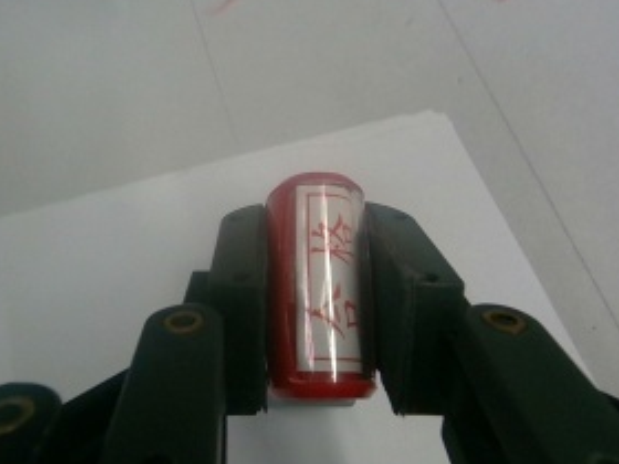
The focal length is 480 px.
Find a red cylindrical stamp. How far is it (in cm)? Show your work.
Pixel: (319, 261)
Edges: (320, 173), (320, 398)
Apparent size = 398 - 173 = 225 px
Actual size: about 4.3 cm
Distance from the camera = focal length * actual size / apparent size = 480 * 4.3 / 225 = 9.2 cm
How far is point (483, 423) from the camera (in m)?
0.065
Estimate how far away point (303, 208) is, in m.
0.095
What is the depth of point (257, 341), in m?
0.077
